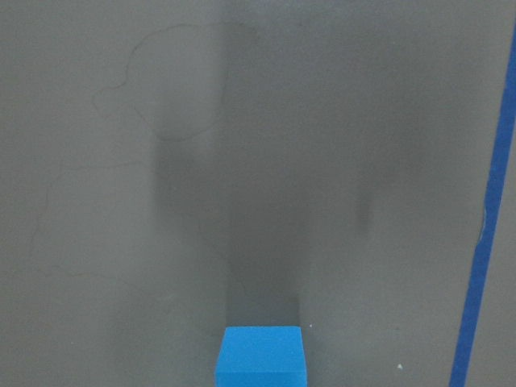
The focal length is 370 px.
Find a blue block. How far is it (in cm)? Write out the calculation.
Pixel: (259, 356)
Opposite edges: (218, 356), (304, 356)
Size in pixels = 304 − 218 = 86 px
Physical size ≈ 4.7 cm
Depth = focal length × physical size ÷ size in pixels = 370 × 4.7 ÷ 86 = 20.2 cm
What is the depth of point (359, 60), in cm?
22.2
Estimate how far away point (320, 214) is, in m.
0.234
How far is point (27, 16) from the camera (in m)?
0.227
